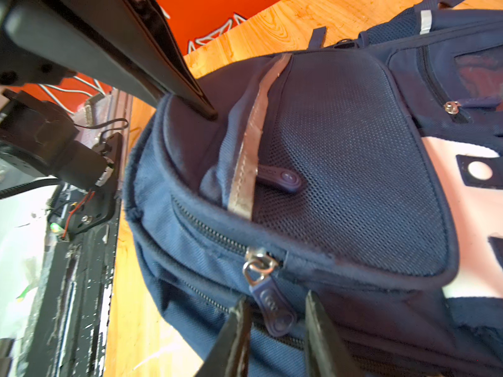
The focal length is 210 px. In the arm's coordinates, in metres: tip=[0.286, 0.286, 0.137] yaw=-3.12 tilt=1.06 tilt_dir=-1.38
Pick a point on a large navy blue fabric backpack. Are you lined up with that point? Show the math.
Large navy blue fabric backpack: pixel (379, 181)
Where the gripper would land, going straight down: (275, 302)
Gap right in the image ≈ 0.058 m
Gap up in the image ≈ 0.055 m
Image right, in the arm's axes = (cos(yaw), sin(yaw)) = (cos(-3.12), sin(-3.12)) = (-1.000, -0.022)
Image up, in the arm's axes = (-sin(yaw), cos(yaw)) = (0.022, -1.000)
Move = gap right × image right + gap up × image up = 0.058 × (-1.000, -0.022) + 0.055 × (0.022, -1.000) = (-0.057, -0.056) m
New position = tip + move = (0.286, 0.286) + (-0.057, -0.056) = (0.229, 0.230) m
Distance to move = √((-0.057)² + (-0.056)²) = 0.080 m
Lined up (within 0.02 m)? 0.080 ≥ 0.02, so no
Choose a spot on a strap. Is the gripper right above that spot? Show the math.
Strap: pixel (319, 33)
Where the gripper would land, going straight down: (275, 302)
Gap right in the image ≈ 0.054 m
Gap up in the image ≈ 0.431 m
Image right, in the arm's axes = (cos(yaw), sin(yaw)) = (cos(-3.12), sin(-3.12)) = (-1.000, -0.022)
Image up, in the arm's axes = (-sin(yaw), cos(yaw)) = (0.022, -1.000)
Move = gap right × image right + gap up × image up = 0.054 × (-1.000, -0.022) + 0.431 × (0.022, -1.000) = (-0.045, -0.432) m
New position = tip + move = (0.286, 0.286) + (-0.045, -0.432) = (0.241, -0.146) m
Distance to move = √((-0.045)² + (-0.432)²) = 0.434 m
Lined up (within 0.02 m)? 0.434 ≥ 0.02, so no
